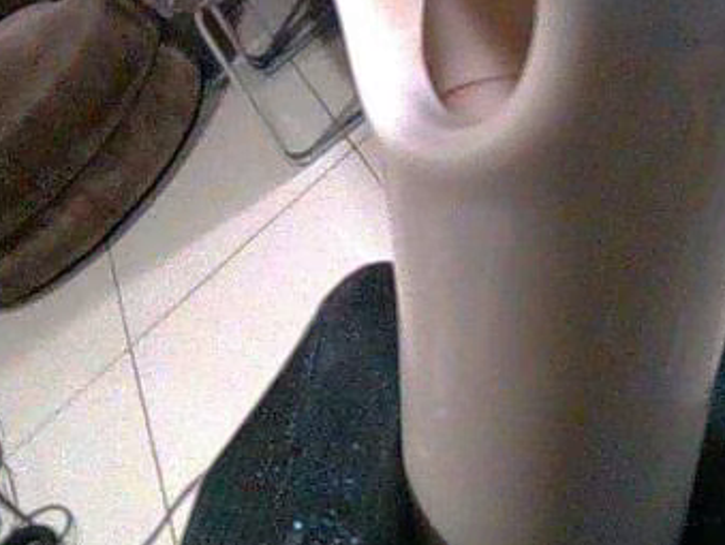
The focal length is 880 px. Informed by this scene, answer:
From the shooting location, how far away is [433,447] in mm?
58

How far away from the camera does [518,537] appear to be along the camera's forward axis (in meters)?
0.058

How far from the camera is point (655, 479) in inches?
2.23

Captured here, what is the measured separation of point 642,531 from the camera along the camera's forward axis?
0.194 ft

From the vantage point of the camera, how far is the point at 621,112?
2.24 inches

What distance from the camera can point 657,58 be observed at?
5.5 cm

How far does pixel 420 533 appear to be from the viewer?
6.2 cm

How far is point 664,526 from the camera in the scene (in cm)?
6.0
